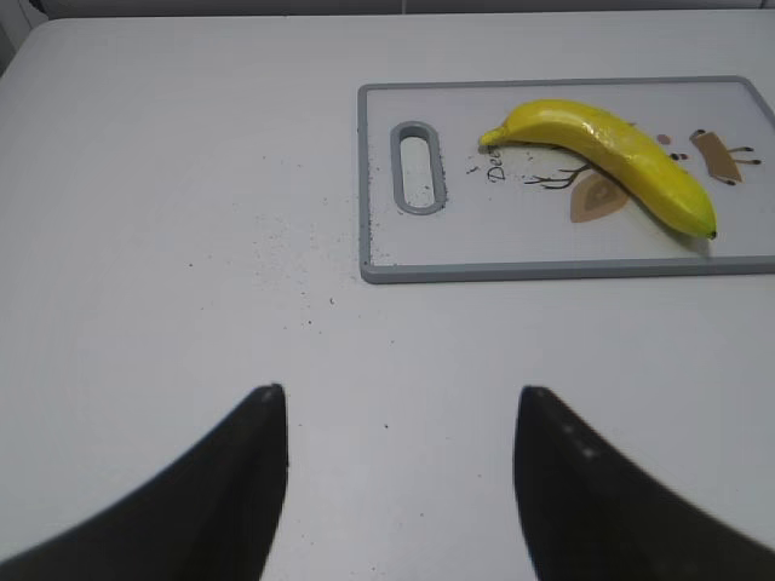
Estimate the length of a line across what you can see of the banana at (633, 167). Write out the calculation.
True size ~ 16.2 cm
Opposite edges: (510, 114), (710, 200)
Size in the image = sqrt((710 - 510)**2 + (200 - 114)**2) = 218 px
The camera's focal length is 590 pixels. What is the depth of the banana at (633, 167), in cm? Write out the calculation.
Depth = focal length * true size / size in the image = 590 * 16.2 / 218 = 43.8 cm
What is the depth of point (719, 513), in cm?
31.3
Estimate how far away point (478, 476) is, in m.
0.33
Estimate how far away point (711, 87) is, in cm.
53.6
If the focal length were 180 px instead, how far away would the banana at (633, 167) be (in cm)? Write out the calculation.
Depth = focal length * true size / size in the image = 180 * 16.2 / 218 = 13.4 cm
